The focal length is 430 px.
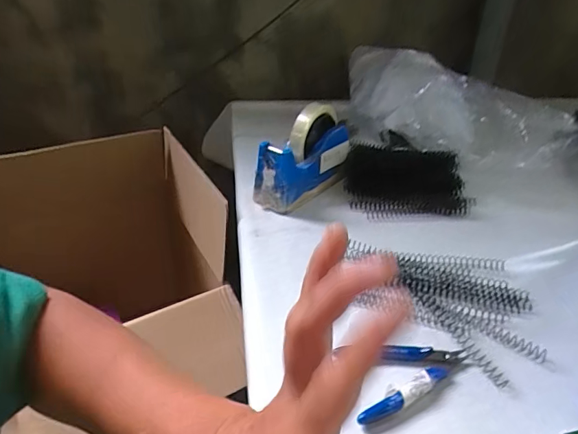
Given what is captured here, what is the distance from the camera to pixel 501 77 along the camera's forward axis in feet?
3.46

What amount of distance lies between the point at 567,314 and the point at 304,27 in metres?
0.72

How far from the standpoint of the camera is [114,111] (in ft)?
3.47

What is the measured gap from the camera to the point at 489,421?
0.35 m

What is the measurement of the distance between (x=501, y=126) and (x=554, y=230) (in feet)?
0.60

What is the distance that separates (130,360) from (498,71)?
3.524 ft

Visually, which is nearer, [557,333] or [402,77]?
[557,333]

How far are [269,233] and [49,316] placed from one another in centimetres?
29.3

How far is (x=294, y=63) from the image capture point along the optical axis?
3.222ft

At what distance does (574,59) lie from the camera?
102.1cm

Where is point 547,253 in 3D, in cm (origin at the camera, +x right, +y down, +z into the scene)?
(31.9, 4.5, 53.3)

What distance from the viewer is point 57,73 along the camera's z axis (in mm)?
980

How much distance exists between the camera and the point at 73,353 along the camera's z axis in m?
0.27

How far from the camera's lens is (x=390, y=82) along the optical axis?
68.9 centimetres

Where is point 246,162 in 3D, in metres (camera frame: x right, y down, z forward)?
(-0.068, -0.087, 0.688)

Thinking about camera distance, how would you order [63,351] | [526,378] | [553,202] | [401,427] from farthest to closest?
[553,202], [526,378], [401,427], [63,351]

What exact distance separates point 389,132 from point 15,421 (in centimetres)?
114.4

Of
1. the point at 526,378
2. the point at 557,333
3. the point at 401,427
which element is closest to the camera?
the point at 401,427

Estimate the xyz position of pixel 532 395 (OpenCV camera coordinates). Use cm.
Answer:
(20.5, 15.0, 36.3)

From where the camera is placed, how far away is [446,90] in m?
0.63

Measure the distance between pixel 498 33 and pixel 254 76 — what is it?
565 millimetres

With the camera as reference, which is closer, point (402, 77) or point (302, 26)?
point (402, 77)

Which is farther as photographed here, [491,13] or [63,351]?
[491,13]
